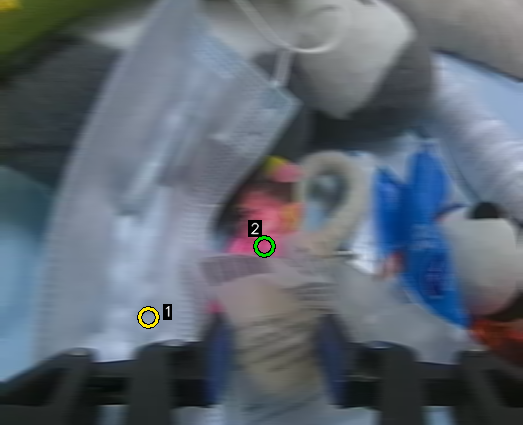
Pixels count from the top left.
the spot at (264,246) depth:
7.3 in
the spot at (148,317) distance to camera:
6.0 in
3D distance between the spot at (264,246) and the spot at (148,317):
2.3 in
